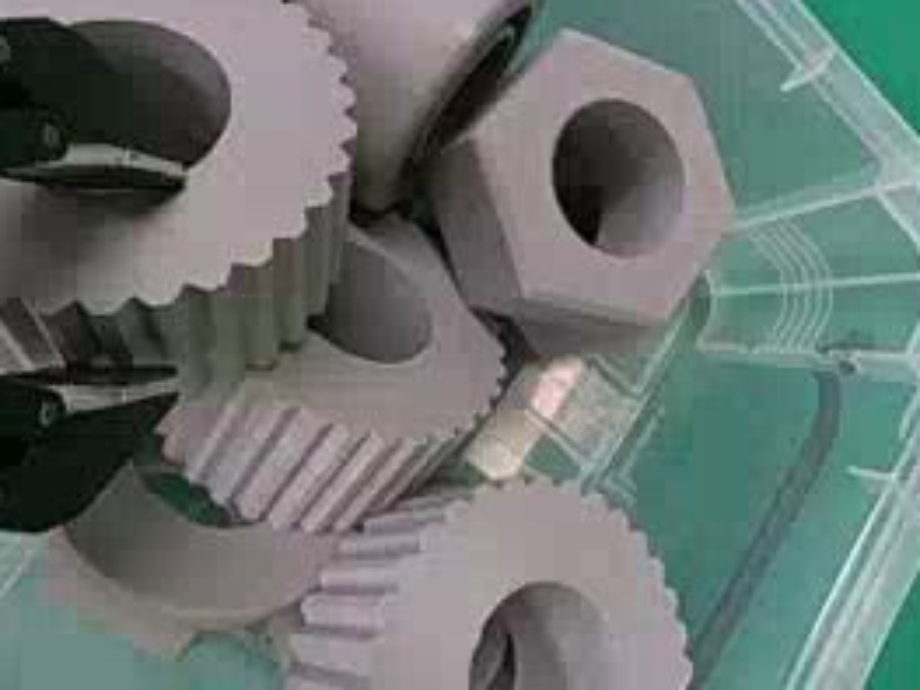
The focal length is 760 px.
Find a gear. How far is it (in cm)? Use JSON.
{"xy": [515, 555], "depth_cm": 20.1}
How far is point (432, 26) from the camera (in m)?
0.21
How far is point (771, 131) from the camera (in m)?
0.26
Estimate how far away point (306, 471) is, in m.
0.20
